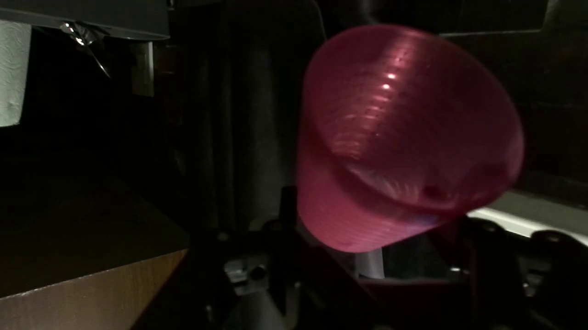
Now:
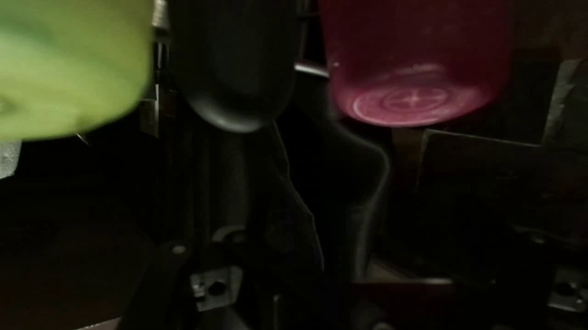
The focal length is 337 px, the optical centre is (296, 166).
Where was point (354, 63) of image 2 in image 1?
moved
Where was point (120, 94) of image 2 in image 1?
moved
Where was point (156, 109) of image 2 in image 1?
[150, 67]
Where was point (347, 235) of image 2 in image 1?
hidden
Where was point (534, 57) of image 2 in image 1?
out of view
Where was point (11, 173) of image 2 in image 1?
[16, 122]
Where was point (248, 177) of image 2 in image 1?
[276, 90]
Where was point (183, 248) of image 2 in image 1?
on the gripper
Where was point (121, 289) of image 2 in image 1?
[130, 241]
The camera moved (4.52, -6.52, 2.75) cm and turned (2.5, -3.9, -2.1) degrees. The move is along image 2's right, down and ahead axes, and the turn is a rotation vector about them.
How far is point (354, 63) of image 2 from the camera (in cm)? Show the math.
Same point in image 1: it moved, so can't triangulate
Depth by eye ≈ 10.6 cm
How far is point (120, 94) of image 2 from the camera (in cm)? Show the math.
Same point in image 1: it moved, so can't triangulate
Depth by eye ≈ 4.8 cm
